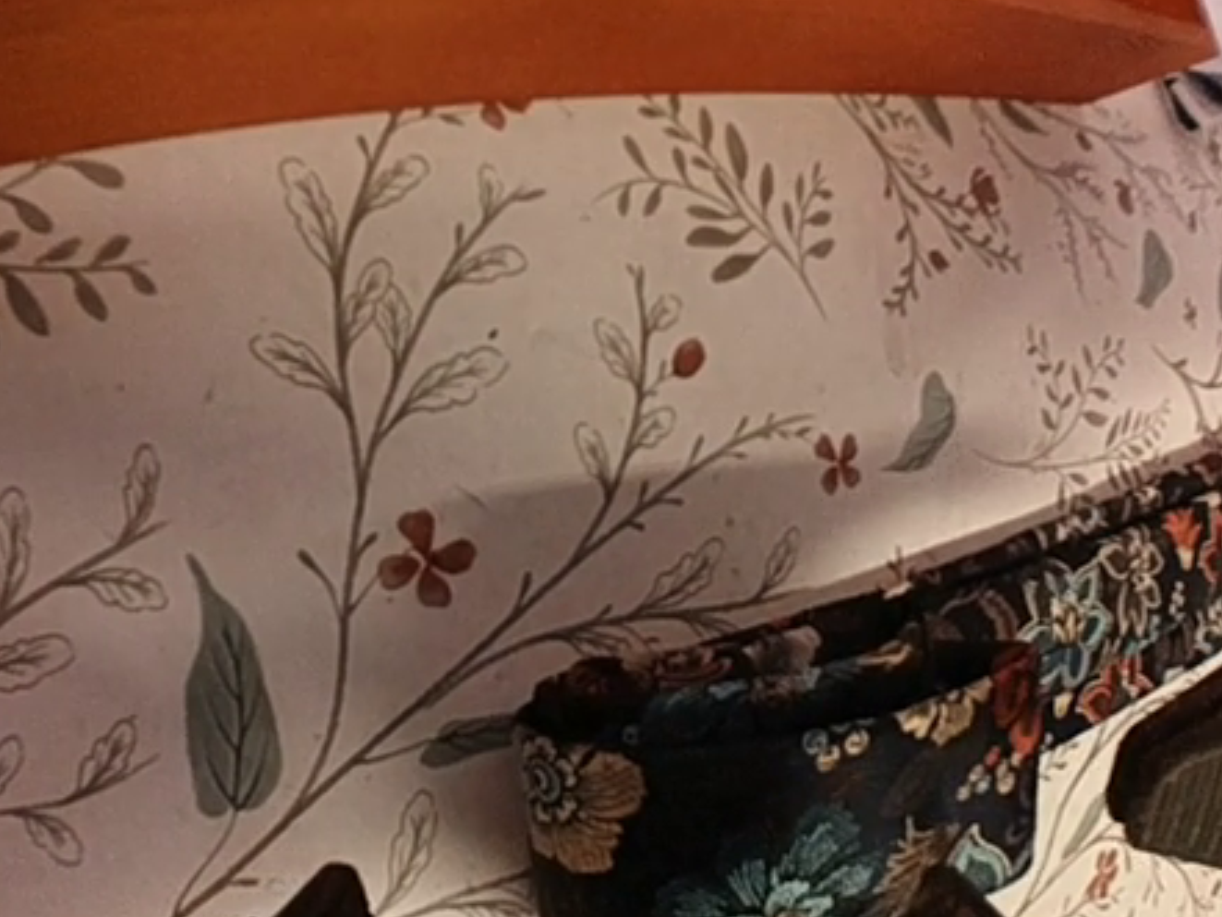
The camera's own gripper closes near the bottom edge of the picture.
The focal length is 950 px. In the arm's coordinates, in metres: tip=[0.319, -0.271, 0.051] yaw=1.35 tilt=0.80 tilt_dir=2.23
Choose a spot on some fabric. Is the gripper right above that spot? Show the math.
Fabric: at (746, 796)
Where the gripper would land: (564, 873)
Gap right in the image ≈ 0.016 m
Gap up in the image ≈ 0.011 m
Image right, in the arm's axes = (cos(yaw), sin(yaw)) = (cos(1.35), sin(1.35)) = (0.219, 0.976)
Image up, in the arm's axes = (-sin(yaw), cos(yaw)) = (-0.976, 0.219)
Move = gap right × image right + gap up × image up = 0.016 × (0.219, 0.976) + 0.011 × (-0.976, 0.219) = (-0.007, 0.018) m
Target = tip + move = (0.319, -0.271) + (-0.007, 0.018) = (0.312, -0.253) m
Length of the move = √((-0.007)² + 0.018²) = 0.019 m
Lined up (within 0.02 m)? 0.019 < 0.02, so yes
